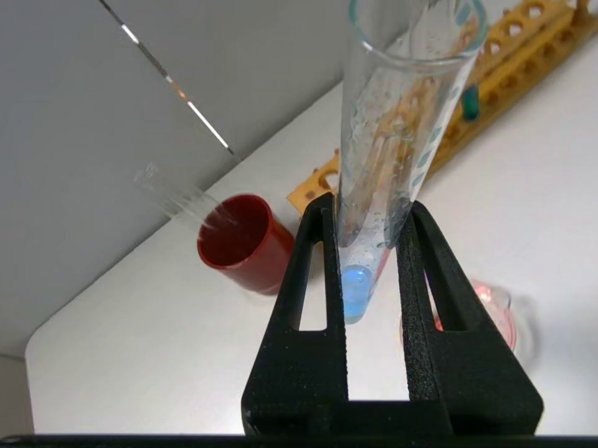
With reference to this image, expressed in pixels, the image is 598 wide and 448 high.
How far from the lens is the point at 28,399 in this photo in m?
0.66

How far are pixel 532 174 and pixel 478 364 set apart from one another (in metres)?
0.38

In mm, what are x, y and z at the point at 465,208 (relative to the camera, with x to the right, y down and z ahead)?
(171, -16, 400)

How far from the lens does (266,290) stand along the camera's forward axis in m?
0.43

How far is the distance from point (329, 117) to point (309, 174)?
3.68 inches

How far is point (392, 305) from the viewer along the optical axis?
15.13 inches

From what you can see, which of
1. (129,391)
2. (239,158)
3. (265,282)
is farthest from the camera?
(239,158)

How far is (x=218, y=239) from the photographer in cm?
41.4

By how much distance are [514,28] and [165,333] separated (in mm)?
512

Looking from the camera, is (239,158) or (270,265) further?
(239,158)

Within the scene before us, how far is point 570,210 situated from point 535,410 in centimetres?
36.6

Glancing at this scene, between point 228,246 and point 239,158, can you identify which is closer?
point 228,246

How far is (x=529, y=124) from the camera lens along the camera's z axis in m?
0.41

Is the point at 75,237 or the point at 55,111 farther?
the point at 75,237

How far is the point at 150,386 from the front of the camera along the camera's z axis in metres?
0.46

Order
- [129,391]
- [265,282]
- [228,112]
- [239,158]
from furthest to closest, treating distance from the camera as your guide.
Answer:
1. [239,158]
2. [228,112]
3. [129,391]
4. [265,282]

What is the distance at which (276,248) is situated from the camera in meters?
0.39

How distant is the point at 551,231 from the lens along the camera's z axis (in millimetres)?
354

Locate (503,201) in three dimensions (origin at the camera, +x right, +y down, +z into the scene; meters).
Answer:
(0.204, -0.023, 0.387)

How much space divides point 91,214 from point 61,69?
0.588ft

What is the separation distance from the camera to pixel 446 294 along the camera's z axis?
0.09 meters

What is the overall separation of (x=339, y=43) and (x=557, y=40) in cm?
26.3

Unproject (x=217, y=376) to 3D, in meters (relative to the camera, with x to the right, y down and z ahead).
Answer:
(-0.084, 0.159, 0.427)
